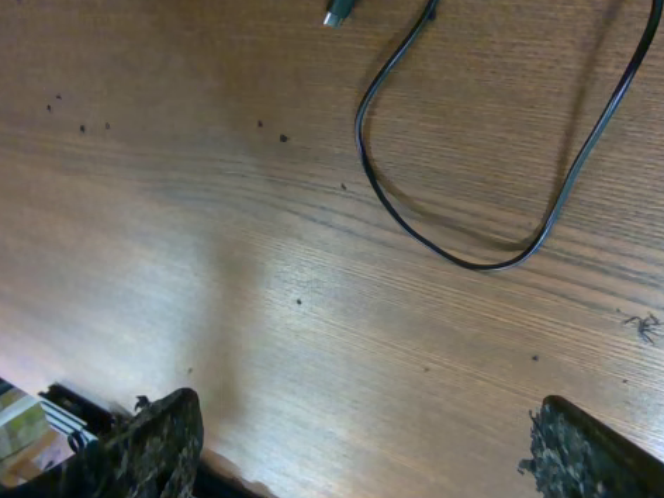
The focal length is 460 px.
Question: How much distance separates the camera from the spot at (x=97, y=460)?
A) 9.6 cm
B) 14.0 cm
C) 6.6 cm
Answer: C

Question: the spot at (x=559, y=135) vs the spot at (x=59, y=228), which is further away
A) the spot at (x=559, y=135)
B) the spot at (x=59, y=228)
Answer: B

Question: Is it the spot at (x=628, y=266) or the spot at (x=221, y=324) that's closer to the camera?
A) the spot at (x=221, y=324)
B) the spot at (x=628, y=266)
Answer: B

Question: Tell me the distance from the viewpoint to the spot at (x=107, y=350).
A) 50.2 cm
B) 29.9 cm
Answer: A

